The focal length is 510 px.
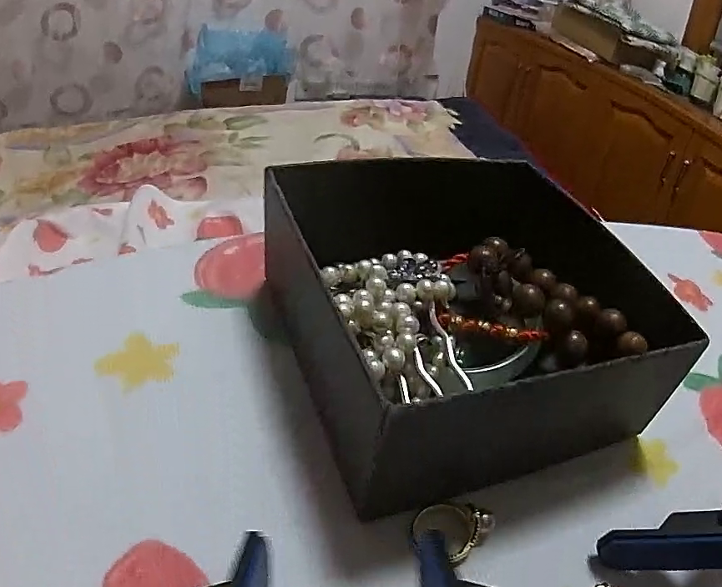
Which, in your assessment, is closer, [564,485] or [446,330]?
[564,485]

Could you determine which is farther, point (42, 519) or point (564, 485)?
point (564, 485)

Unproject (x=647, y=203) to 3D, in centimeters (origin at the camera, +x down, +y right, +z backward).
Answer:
(-31.8, 85.4, -137.7)

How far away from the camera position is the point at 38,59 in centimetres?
146.9

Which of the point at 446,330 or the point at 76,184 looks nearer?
the point at 446,330

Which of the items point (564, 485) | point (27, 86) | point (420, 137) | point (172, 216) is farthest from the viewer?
point (27, 86)

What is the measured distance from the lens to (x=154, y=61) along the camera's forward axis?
1.682 meters

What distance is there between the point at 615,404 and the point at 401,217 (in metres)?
0.122

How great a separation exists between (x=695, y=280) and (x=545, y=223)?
162mm

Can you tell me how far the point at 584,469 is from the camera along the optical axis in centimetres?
17.2

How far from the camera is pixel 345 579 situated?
0.430 feet

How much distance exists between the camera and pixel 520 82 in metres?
1.851

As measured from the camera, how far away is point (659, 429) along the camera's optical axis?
0.192 m

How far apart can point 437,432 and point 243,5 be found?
6.524 feet

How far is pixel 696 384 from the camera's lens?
0.720ft

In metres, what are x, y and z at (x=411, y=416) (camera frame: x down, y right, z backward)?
(0.028, 0.012, -0.114)

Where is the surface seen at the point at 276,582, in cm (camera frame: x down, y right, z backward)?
(8.1, -2.4, -12.8)

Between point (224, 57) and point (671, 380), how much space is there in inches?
74.93

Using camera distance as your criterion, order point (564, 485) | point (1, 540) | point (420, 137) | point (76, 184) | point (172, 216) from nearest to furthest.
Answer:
1. point (1, 540)
2. point (564, 485)
3. point (172, 216)
4. point (76, 184)
5. point (420, 137)

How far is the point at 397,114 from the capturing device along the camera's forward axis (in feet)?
4.192

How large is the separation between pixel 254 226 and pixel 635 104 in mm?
1278

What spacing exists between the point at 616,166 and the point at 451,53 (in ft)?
3.114

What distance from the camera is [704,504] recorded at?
16.4 centimetres
